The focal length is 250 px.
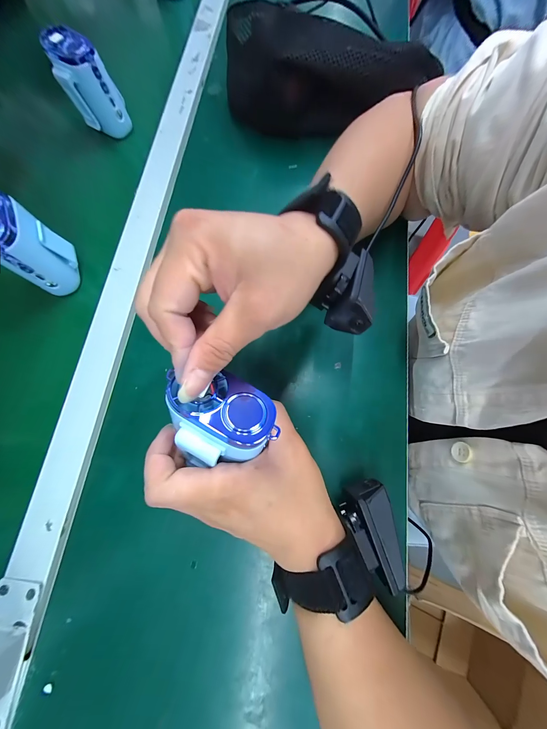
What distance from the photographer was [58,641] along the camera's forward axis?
0.206 meters

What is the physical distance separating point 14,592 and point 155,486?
0.213 meters

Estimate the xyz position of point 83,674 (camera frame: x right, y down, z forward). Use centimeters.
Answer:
(-15.2, 24.8, 19.9)

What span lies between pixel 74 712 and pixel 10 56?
1029mm

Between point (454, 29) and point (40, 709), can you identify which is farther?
point (454, 29)

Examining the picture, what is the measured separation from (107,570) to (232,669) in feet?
0.421

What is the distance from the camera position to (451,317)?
7.81 inches

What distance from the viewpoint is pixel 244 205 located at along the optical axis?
1.167ft

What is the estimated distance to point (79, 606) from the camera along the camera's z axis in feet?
0.696

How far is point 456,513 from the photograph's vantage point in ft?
0.604

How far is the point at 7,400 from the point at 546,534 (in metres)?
0.832

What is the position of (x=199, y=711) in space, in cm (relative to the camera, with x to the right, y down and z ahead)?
(-5.6, 26.2, 18.9)

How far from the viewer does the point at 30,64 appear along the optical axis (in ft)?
1.752

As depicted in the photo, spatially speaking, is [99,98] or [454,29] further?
[454,29]

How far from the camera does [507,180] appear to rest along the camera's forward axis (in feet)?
0.552

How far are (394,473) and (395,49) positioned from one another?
16.93 inches

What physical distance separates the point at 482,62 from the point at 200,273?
0.254 meters

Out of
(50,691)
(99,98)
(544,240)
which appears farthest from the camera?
(99,98)

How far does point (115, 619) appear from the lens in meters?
0.207

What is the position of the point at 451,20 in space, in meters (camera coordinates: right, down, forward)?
(0.337, -0.651, 0.472)

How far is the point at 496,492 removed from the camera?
164mm

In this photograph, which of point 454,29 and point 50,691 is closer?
point 50,691

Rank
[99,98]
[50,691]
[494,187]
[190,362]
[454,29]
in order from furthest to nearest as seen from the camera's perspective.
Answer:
[454,29] > [99,98] > [50,691] > [494,187] > [190,362]
